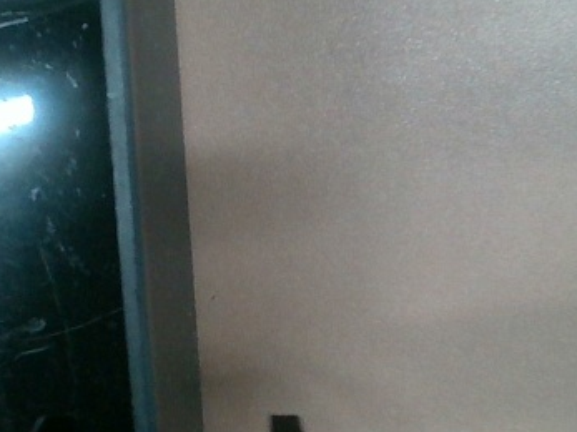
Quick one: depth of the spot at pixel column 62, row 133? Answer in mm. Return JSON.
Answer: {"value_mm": 207}
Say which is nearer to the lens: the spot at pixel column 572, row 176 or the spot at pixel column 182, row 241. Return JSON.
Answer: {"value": "spot at pixel column 182, row 241"}
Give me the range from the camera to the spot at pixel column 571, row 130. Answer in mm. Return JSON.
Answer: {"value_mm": 207}
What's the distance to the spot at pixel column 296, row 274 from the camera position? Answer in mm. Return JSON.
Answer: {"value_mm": 215}
